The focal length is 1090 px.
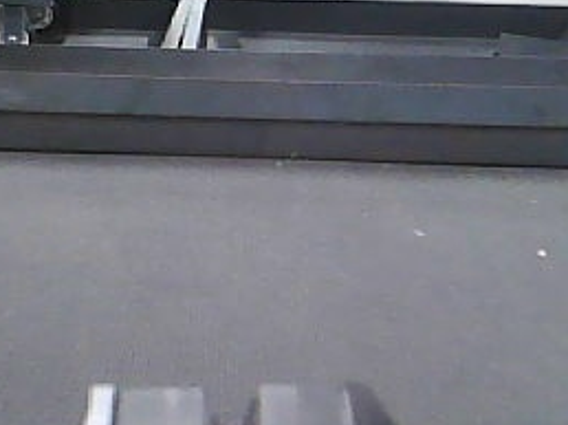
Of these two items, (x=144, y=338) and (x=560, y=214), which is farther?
(x=560, y=214)

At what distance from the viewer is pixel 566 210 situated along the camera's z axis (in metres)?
0.944

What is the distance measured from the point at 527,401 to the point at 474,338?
78 mm

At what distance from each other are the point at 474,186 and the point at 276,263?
250 mm

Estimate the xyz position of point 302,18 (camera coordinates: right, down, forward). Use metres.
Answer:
(0.031, -0.323, 1.803)

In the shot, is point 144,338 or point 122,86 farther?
point 122,86

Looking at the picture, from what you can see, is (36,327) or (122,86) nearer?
(36,327)

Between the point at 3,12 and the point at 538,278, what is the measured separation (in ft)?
3.788

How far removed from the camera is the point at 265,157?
1.039m

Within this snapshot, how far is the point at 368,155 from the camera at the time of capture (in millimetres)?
1043

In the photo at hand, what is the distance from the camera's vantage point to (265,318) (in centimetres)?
74.1

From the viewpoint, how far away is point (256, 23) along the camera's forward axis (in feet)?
5.909

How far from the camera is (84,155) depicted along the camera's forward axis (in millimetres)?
1026

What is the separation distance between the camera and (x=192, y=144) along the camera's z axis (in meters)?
1.036

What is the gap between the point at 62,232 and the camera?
2.814 feet

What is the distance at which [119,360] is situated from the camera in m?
0.679

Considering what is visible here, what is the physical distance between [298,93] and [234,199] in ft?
0.446

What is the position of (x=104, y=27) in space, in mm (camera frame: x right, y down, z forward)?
(-310, -320, 1857)

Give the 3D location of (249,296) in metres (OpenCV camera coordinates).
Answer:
(-0.024, 0.059, 0.771)

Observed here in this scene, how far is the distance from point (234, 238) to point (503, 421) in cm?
29.5

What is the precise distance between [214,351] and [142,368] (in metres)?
0.051
